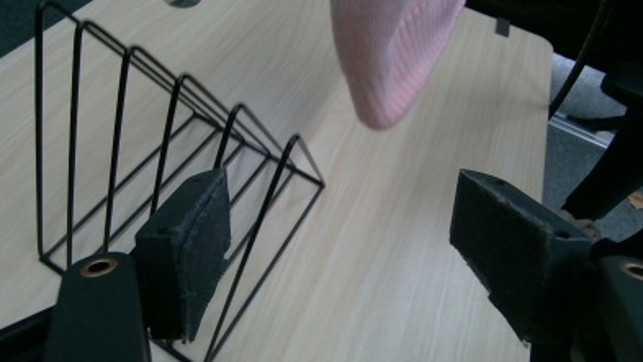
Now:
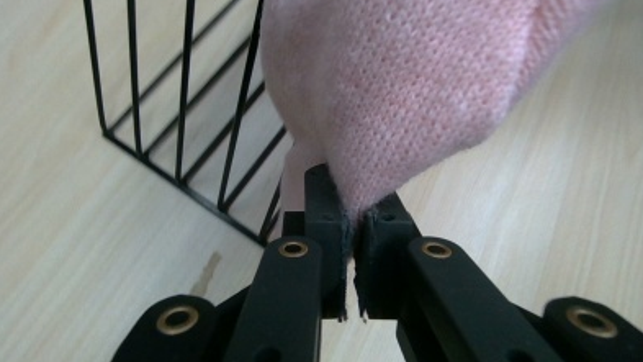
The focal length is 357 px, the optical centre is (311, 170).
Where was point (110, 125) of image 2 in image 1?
[46, 251]
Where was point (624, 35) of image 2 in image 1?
[459, 167]
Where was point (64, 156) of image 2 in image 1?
[0, 279]
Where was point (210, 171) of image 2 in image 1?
hidden
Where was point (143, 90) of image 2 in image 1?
[79, 219]
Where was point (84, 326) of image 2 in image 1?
out of view
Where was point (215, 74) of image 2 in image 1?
[141, 205]
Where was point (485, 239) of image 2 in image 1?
[351, 337]
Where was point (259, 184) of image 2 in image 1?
hidden
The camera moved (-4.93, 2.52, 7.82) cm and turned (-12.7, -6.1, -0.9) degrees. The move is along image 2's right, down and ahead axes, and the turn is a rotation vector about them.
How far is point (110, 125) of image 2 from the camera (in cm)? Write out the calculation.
Match in image 1: (46, 251)
Lens distortion: small
Corrected for the turn = (46, 251) rotated by (12.7, 6.1, 0.9) degrees = (105, 164)
Shift in y = 164 - 125 = 39 px
Pixels from centre = 164 - 170 = -6 px
Depth = (focal length * move down - pixels from centre * move ahead) / shift = (357 * 2.52 - (-6) * 7.82) / 39 = (899.64 - (-46.92)) / 39 = 946.56 / 39 = 24.3 cm
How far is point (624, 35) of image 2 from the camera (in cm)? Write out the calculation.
Match in image 1: (459, 167)
Lens distortion: small
Corrected for the turn = (459, 167) rotated by (12.7, 6.1, 0.9) degrees = (511, 87)
Shift in x = 511 - 624 = -113 px
Pixels from centre = 511 - 311 = 200 px
Depth = (focal length * move right - pixels from centre * move ahead) / shift = (357 * (-4.93) - 200 * 7.82) / (-113) = (-1760.01 - 1564) / (-113) = -3324.01 / (-113) = 29.4 cm
